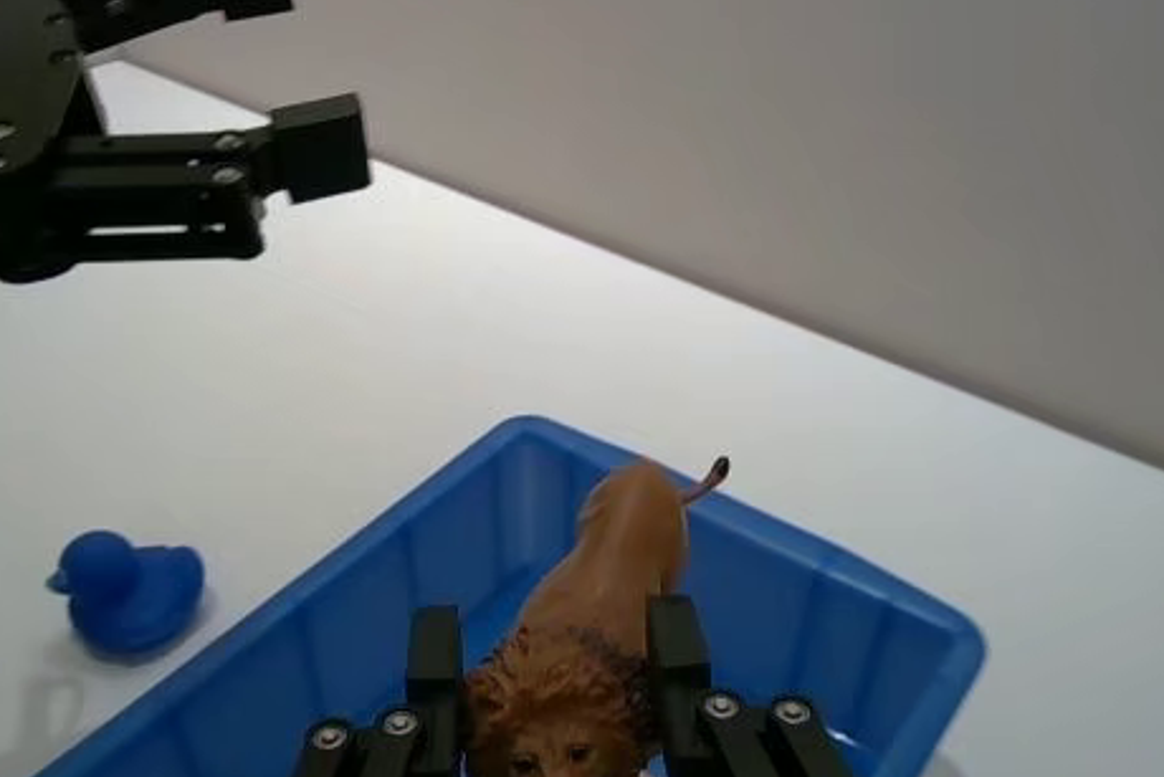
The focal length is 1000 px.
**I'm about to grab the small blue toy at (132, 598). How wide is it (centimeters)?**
Maybe 5.3 cm.

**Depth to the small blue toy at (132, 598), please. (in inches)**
14.5 in, roughly.

